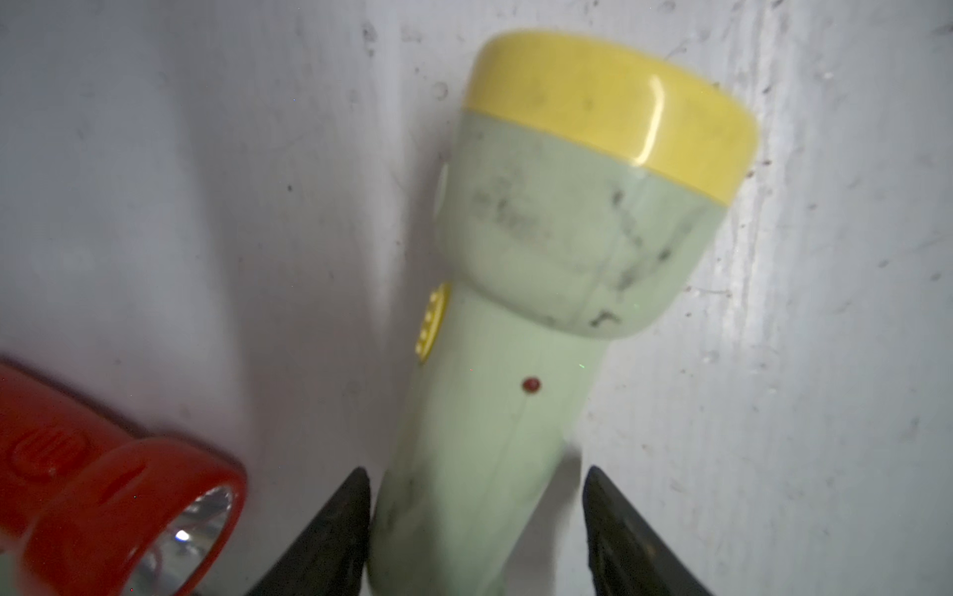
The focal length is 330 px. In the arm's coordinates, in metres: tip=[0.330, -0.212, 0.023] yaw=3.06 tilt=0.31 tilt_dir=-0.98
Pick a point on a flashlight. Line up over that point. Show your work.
Flashlight: pixel (120, 510)
Going straight down, the gripper lands at: (481, 453)
Offset right in the image ≈ -0.092 m
Offset up in the image ≈ -0.003 m
Image right, in the arm's axes = (cos(yaw), sin(yaw)) = (cos(3.06), sin(3.06)) = (-0.997, 0.082)
Image up, in the arm's axes = (-sin(yaw), cos(yaw)) = (-0.082, -0.997)
Move = offset right × image right + offset up × image up = -0.092 × (-0.997, 0.082) + (-0.003) × (-0.082, -0.997) = (0.092, -0.005) m
Target = tip + move = (0.330, -0.212) + (0.092, -0.005) = (0.422, -0.217) m
Distance to move = √(0.092² + (-0.005)²) = 0.092 m
Lined up already (within 0.02 m)? 0.092 ≥ 0.02, so no
